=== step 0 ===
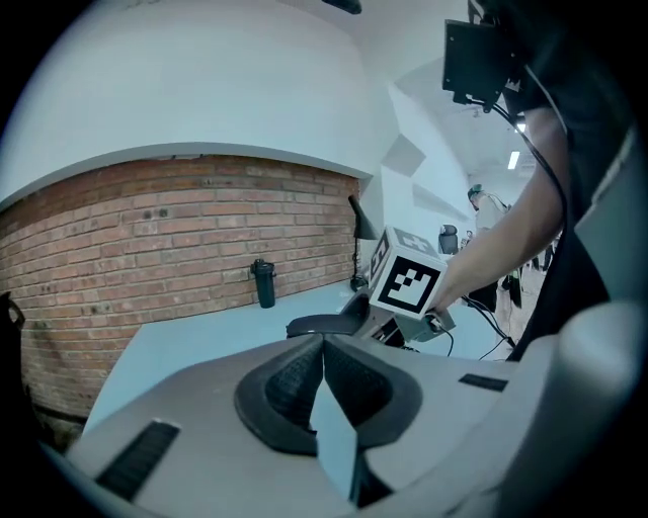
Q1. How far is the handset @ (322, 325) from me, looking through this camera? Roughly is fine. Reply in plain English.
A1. In camera coordinates, the handset @ (322, 325) has a depth of 9 in.

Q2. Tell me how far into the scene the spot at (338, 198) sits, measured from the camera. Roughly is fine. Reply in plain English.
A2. In camera coordinates, the spot at (338, 198) has a depth of 35 in.

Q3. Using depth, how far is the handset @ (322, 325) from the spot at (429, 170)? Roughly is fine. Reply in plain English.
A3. The straight-line distance between the handset @ (322, 325) and the spot at (429, 170) is 75 in.

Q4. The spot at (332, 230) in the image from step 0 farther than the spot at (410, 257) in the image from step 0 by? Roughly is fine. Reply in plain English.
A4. Seen from the camera, the spot at (332, 230) in the image from step 0 lies further off than the spot at (410, 257) in the image from step 0 by about 29 in.

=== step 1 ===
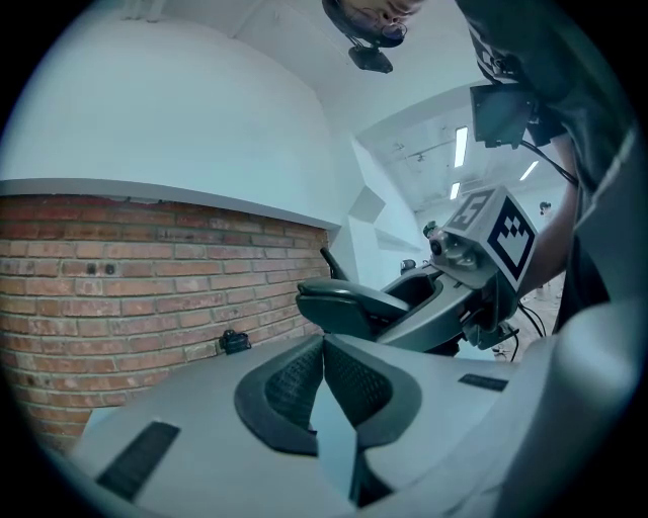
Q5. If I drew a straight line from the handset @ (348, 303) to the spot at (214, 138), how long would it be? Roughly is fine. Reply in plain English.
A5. The distance separating the handset @ (348, 303) and the spot at (214, 138) is roughly 27 in.

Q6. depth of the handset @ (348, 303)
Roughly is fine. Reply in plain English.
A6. Along the camera's viewing axis, the handset @ (348, 303) is 5 in out.

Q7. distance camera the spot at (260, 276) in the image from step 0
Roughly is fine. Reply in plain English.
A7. The scene depth at the spot at (260, 276) in the image from step 0 is 23 in.

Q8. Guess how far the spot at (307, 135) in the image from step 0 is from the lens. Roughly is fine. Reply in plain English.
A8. The distance between the camera and the spot at (307, 135) in the image from step 0 comes out to 23 in.

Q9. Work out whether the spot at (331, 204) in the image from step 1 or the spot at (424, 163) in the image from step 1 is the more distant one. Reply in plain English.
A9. Seen from the camera, of the spot at (331, 204) in the image from step 1 and the spot at (424, 163) in the image from step 1 the further one is the spot at (424, 163) in the image from step 1.

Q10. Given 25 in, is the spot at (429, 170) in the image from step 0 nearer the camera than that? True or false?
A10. False

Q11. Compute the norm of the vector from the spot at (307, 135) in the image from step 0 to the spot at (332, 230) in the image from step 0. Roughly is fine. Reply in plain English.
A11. distance from the spot at (307, 135) in the image from step 0 to the spot at (332, 230) in the image from step 0 is roughly 20 in

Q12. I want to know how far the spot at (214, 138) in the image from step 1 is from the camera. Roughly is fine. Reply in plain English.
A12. The z-distance from the camera to the spot at (214, 138) in the image from step 1 is 16 in.

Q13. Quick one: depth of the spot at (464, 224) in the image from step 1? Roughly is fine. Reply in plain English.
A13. Relative to the camera, the spot at (464, 224) in the image from step 1 sits at a depth of 4 in.

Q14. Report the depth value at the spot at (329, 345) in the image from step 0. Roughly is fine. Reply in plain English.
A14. The distance between the lens and the spot at (329, 345) in the image from step 0 is 4 in.

